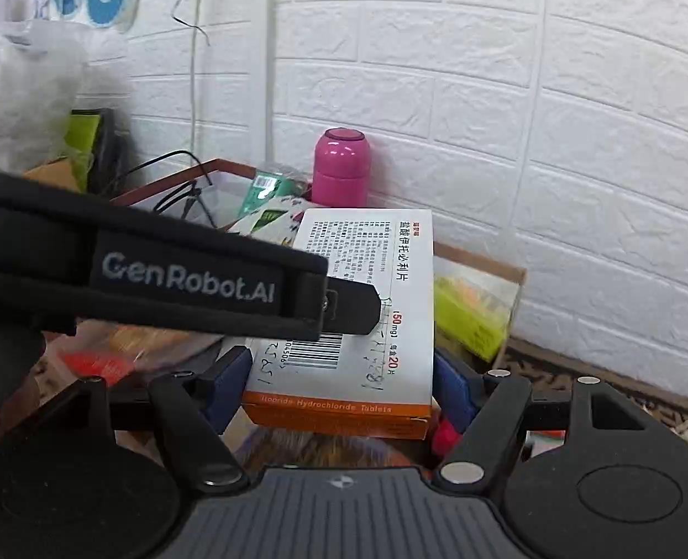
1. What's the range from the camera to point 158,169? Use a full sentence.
In this image, the depth of point 158,169 is roughly 68.9 cm.
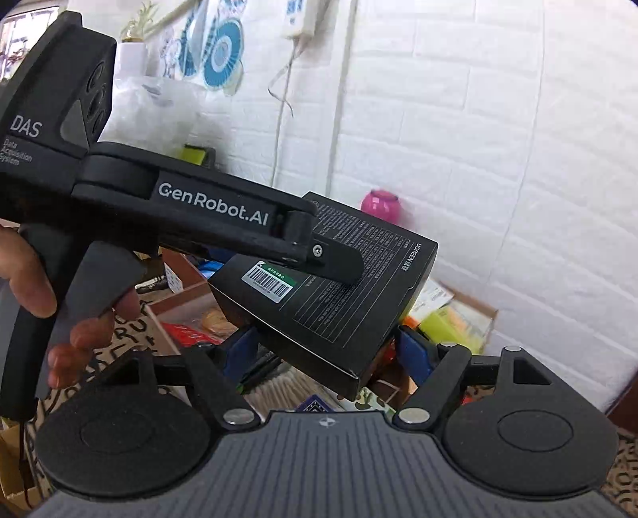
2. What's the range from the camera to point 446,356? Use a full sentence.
In this image, the depth of point 446,356 is roughly 8.4 cm.
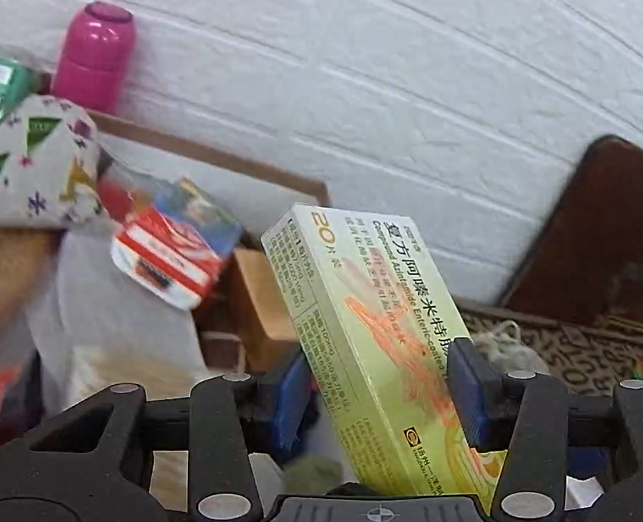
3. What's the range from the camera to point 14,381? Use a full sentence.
In this image, the depth of point 14,381 is roughly 19.7 cm.
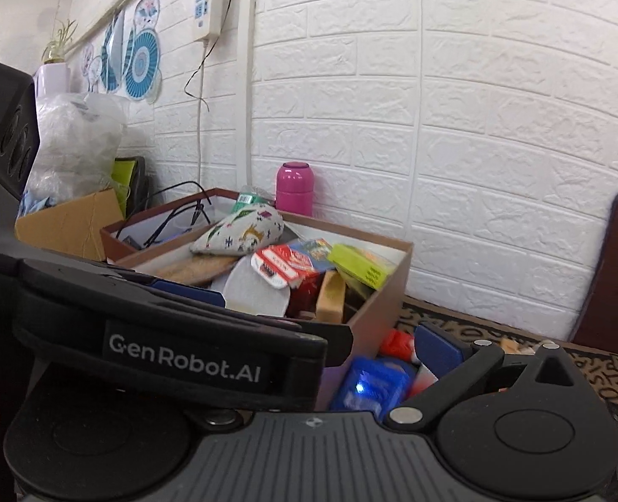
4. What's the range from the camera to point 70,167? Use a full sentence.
In this image, the depth of point 70,167 is roughly 58.6 cm.
